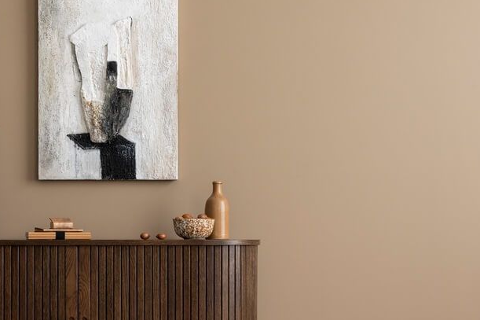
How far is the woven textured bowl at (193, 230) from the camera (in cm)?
272.9
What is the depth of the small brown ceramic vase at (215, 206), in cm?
284.8
